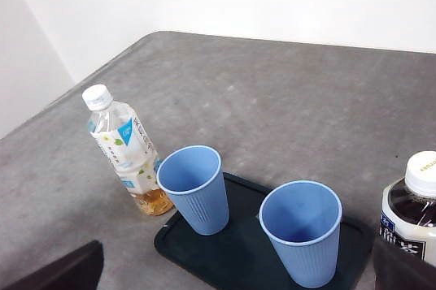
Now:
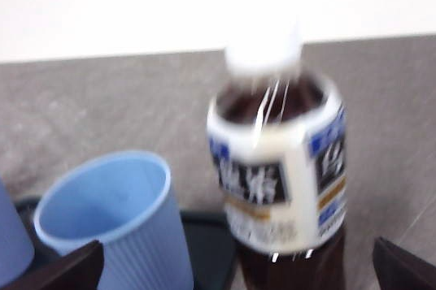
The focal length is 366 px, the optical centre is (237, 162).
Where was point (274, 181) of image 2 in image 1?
[417, 248]
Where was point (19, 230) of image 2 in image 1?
[226, 202]
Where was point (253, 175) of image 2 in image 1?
[405, 244]
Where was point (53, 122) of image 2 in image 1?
[231, 105]
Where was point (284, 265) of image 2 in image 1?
hidden
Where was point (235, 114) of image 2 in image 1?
[401, 208]
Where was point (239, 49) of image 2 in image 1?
[413, 181]
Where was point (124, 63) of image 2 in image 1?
[286, 52]
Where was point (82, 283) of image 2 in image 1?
on the gripper
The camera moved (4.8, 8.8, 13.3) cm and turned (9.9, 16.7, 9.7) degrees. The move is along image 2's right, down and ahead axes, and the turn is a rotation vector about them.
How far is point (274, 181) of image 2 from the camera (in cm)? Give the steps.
In image 1: (417, 248)
Lens distortion: small
Without the rotation = (417, 248) rotated by (-9.9, -16.7, -9.7) degrees = (320, 284)
Parallax in y = 284 - 181 = 103 px
Pixels from centre = 284 - 162 = 122 px
Depth = (focal length * move down - pixels from centre * move ahead) / parallax = (366 * 8.8 - 122 * 13.3) / 103 = (3220.8 - 1622.6) / 103 = 1598.2 / 103 = 15.5 cm
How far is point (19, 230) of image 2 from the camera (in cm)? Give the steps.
In image 1: (226, 202)
Lens distortion: small
Without the rotation = (226, 202) rotated by (-9.9, -16.7, -9.7) degrees = (126, 283)
Parallax in x = 126 - 19 = 107 px
Pixels from centre = 126 - 237 = -111 px
Depth = (focal length * move right - pixels from centre * move ahead) / parallax = (366 * 4.8 - (-111) * 13.3) / 107 = (1756.8 - (-1476.3)) / 107 = 3233.1 / 107 = 30.2 cm
